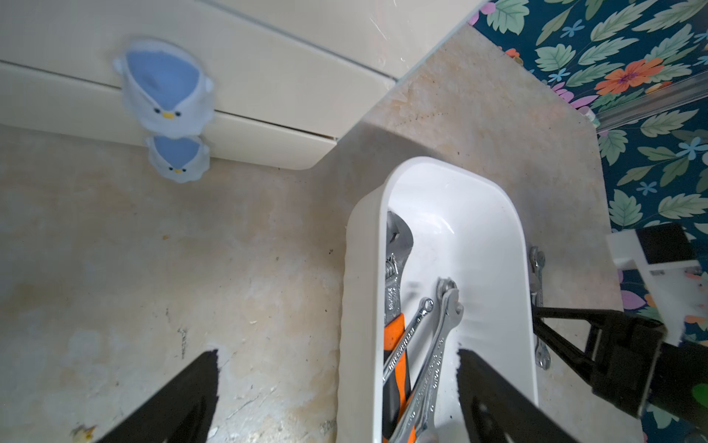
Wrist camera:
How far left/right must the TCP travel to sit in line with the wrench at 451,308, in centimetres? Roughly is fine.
10 centimetres to the right

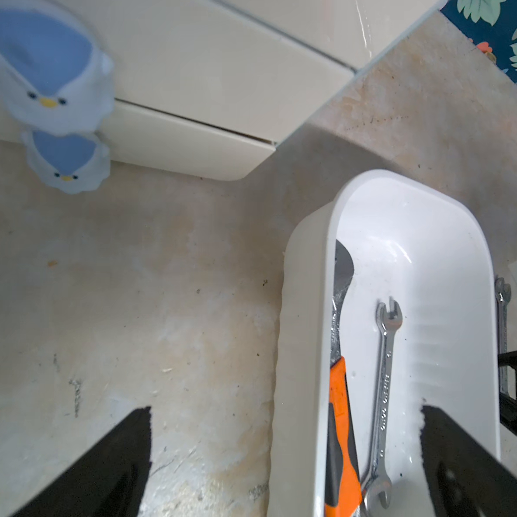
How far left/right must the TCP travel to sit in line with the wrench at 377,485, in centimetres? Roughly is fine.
6 centimetres to the right

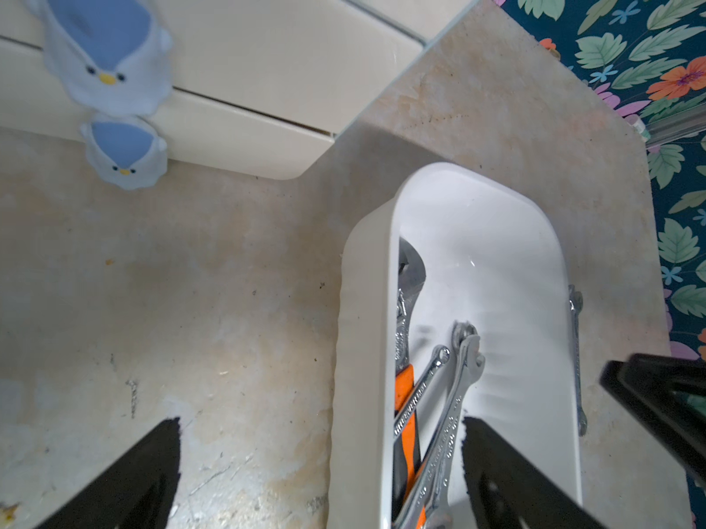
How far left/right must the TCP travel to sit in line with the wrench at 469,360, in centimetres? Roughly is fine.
11 centimetres to the right

